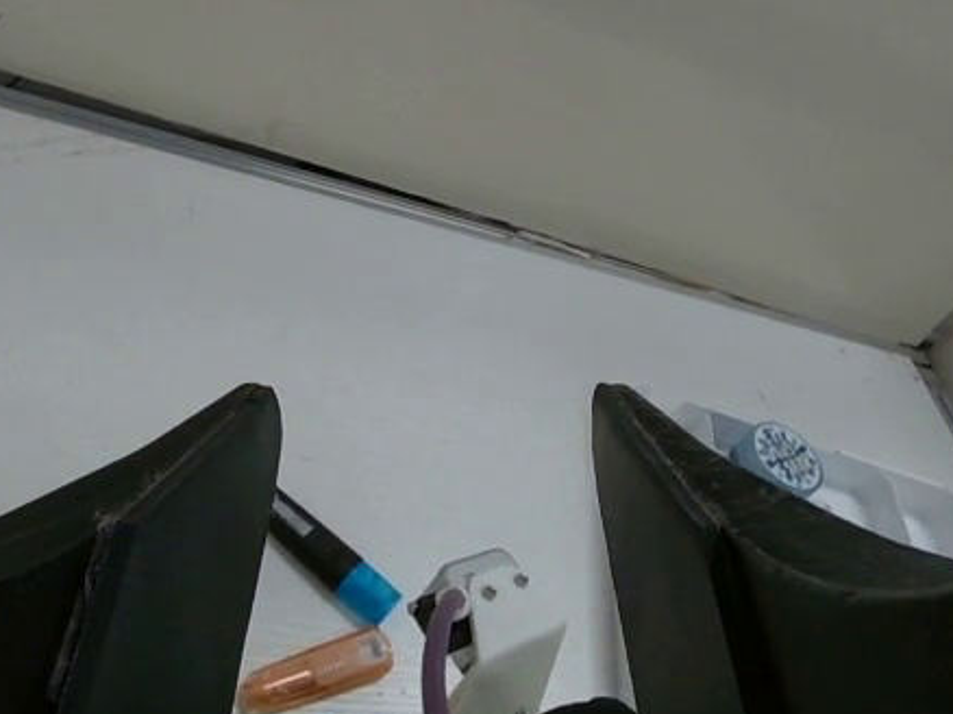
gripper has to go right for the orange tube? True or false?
False
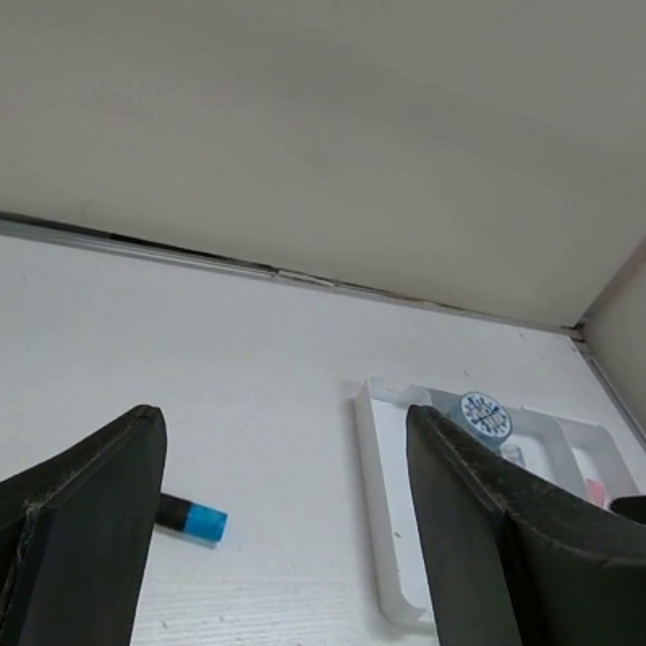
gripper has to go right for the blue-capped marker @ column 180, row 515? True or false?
False
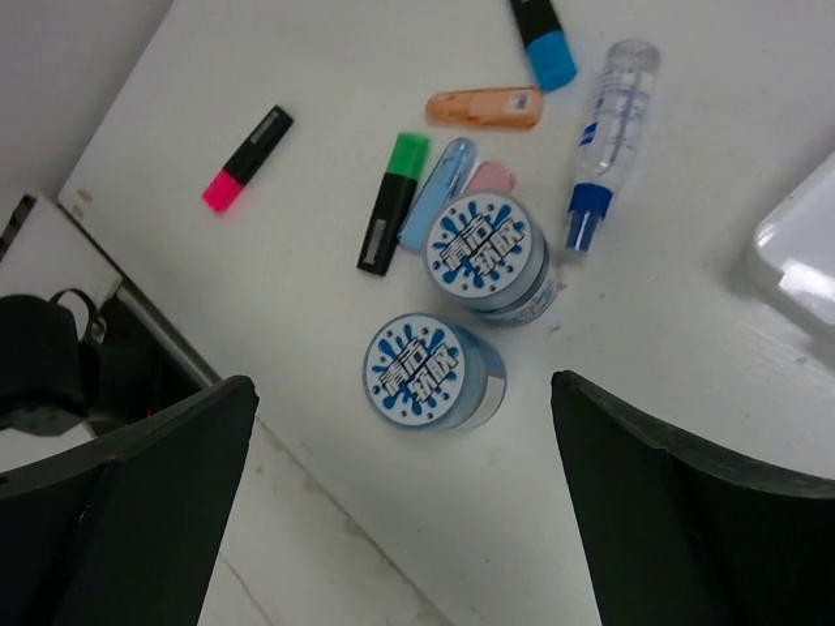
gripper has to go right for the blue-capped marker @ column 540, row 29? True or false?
True
